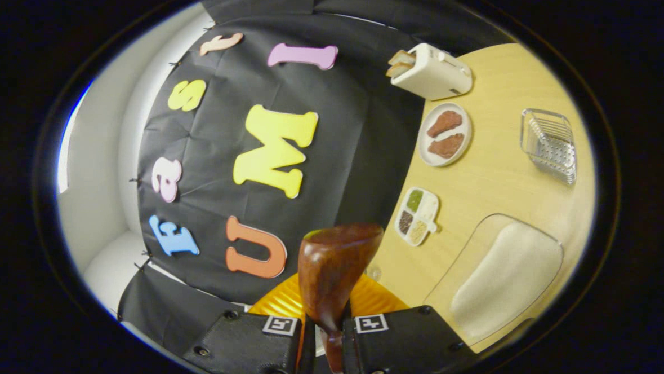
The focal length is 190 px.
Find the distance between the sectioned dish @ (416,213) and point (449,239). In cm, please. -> 16.2 centimetres.
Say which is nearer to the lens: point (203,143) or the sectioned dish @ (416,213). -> The sectioned dish @ (416,213).
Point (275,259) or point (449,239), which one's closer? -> Point (449,239).
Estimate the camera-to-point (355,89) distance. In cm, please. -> 60.9 centimetres.
